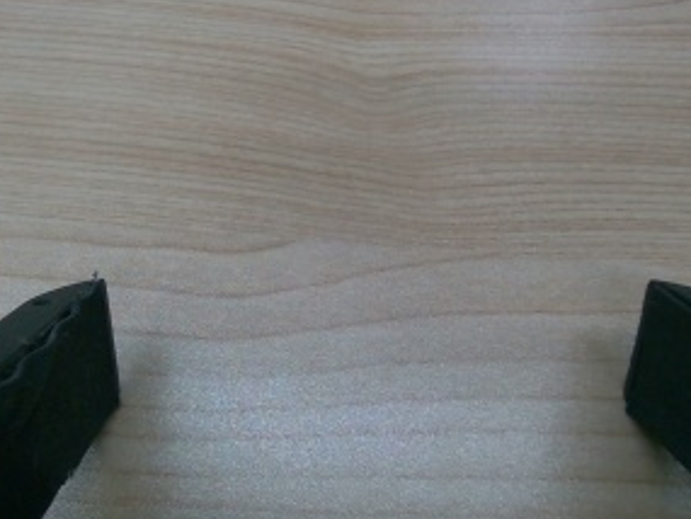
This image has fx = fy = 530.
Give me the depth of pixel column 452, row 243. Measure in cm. 11.2 cm
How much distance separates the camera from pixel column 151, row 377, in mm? 97 mm
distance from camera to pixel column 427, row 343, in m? 0.102 m
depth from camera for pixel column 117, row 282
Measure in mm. 105 mm
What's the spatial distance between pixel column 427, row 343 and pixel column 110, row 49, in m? 0.109 m
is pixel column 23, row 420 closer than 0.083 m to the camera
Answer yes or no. yes
